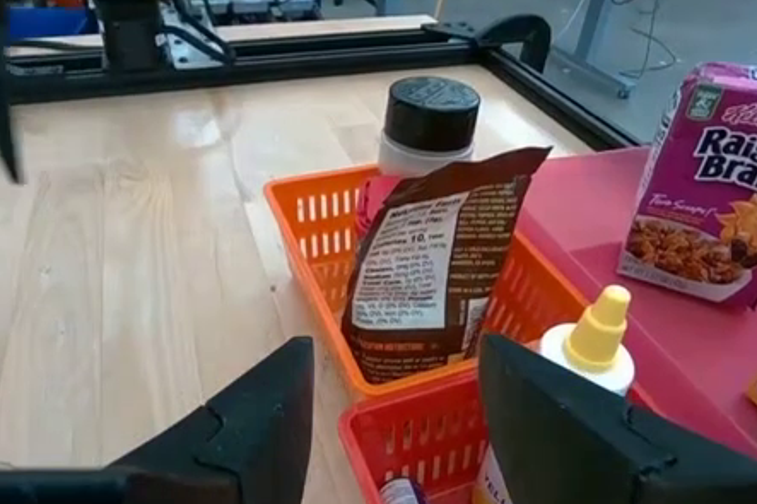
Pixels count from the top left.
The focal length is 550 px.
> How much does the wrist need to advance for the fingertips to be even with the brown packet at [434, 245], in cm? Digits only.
10.9
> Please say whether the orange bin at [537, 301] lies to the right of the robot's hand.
yes
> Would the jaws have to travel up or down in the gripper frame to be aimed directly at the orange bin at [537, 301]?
down
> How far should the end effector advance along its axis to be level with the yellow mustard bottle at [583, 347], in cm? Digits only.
4.1
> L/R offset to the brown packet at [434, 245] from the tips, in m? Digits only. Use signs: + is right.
0.026
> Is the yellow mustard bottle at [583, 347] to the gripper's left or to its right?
right
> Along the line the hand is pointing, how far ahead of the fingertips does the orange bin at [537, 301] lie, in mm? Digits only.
141
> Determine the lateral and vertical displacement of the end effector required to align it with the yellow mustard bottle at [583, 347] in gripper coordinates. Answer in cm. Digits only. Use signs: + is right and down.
5.8, 2.2
